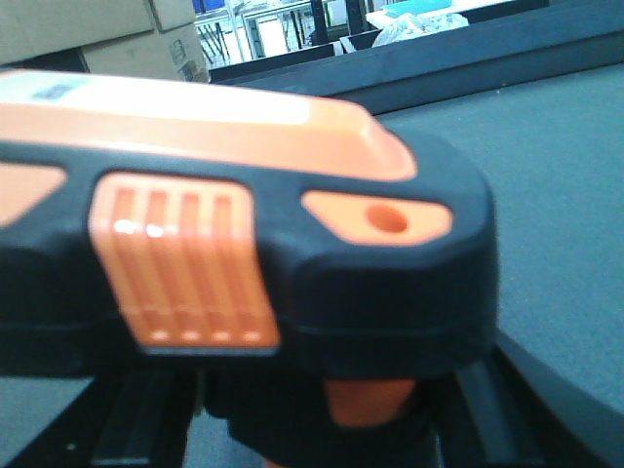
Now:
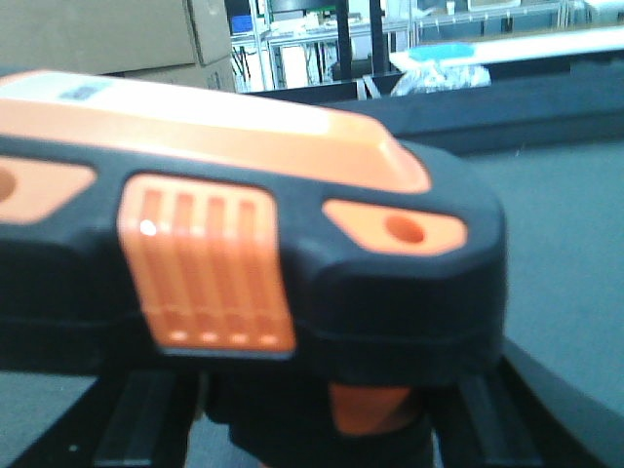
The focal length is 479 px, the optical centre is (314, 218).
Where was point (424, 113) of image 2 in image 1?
[398, 60]
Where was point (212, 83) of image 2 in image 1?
[175, 51]
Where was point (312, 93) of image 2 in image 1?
[288, 58]
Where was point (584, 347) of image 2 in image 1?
[574, 275]
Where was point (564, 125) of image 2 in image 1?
[544, 58]
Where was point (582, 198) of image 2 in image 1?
[567, 129]
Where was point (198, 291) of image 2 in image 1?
moved
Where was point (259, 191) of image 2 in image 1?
moved
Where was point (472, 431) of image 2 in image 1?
moved
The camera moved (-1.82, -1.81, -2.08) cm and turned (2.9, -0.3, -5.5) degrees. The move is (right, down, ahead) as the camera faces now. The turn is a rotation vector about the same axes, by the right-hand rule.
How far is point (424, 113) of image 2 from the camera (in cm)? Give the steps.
Match in image 1: (398, 60)
Lens distortion: small
Without the rotation = (398, 60) rotated by (-2.9, 0.3, 5.5) degrees = (413, 95)
Disparity in y = 95 - 113 = -18 px
Pixels from centre = 95 - 218 = -123 px
Depth = (focal length · move down - pixels from centre · move ahead) / disparity = (479 · (-1.81) - (-123) · (-2.08)) / (-18) = (-866.99 - 255.84) / (-18) = -1122.83 / (-18) = 62.4 cm
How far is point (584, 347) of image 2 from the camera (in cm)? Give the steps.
Match in image 1: (574, 275)
Lens distortion: small
Without the rotation = (574, 275) rotated by (-2.9, 0.3, 5.5) degrees = (572, 325)
Disparity in y = 325 - 347 = -22 px
Pixels from centre = 325 - 218 = 107 px
Depth = (focal length · move down - pixels from centre · move ahead) / disparity = (479 · (-1.81) - 107 · (-2.08)) / (-22) = (-866.99 - (-222.56)) / (-22) = -644.43 / (-22) = 29.3 cm
